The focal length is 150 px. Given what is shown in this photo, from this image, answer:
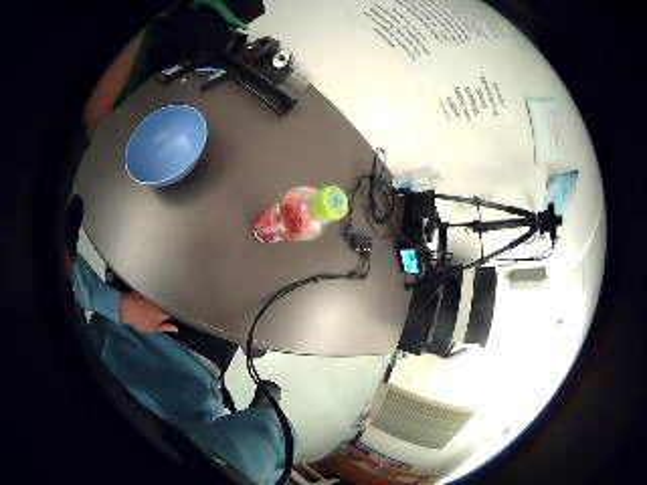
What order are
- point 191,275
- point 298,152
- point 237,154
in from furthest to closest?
point 298,152
point 237,154
point 191,275

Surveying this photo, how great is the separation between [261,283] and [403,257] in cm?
55.3

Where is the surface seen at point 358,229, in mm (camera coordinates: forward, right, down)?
(478, 96, -14)

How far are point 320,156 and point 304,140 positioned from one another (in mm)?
66

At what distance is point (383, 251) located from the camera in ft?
1.83

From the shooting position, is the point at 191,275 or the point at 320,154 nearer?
the point at 191,275

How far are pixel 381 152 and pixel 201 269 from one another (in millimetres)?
721

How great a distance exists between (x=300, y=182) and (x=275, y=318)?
1.048ft

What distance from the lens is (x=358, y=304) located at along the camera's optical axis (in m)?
0.46

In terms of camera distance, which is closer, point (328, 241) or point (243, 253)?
point (243, 253)

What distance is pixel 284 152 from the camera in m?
0.34

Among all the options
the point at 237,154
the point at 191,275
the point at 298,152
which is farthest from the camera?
the point at 298,152

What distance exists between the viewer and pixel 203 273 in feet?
0.69

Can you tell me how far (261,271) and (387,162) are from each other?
0.66 meters

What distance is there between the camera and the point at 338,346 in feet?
1.25

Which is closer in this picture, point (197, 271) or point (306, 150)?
point (197, 271)

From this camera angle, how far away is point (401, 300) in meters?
0.63

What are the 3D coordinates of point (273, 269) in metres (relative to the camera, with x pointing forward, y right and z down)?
(0.303, -0.113, 0.075)

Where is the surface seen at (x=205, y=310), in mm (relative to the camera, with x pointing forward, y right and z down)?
(200, -215, 134)

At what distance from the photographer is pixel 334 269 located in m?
0.41

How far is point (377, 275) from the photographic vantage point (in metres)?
0.53

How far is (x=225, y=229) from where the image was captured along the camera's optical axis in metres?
0.25

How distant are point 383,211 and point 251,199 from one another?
1.560 ft
